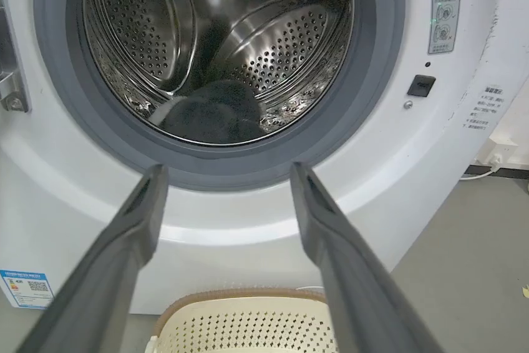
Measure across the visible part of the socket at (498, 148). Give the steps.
True size ≈ 10.4 cm
Opposite edges: (488, 165), (506, 138)
Apparent size = √((506 − 488)² + (165 − 138)²) = 32 px
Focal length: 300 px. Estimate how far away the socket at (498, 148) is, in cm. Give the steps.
Depth = focal length × true size ÷ apparent size = 300 × 10.4 ÷ 32 = 97.5 cm
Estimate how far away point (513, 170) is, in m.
1.070
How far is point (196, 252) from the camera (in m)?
0.420
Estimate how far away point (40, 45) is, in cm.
27.8
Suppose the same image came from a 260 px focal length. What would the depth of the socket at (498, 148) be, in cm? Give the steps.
Depth = focal length × true size ÷ apparent size = 260 × 10.4 ÷ 32 = 84.5 cm
